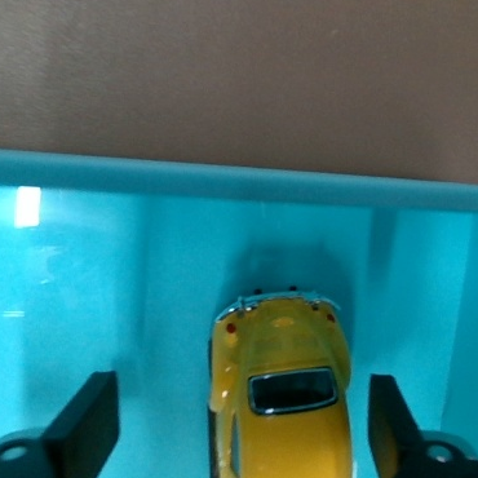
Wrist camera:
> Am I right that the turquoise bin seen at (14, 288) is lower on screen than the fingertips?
no
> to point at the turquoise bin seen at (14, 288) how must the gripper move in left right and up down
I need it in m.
left by 0.072 meters, up by 0.036 meters
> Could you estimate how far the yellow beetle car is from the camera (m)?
0.138 meters
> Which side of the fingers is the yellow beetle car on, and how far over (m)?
right by 0.012 meters
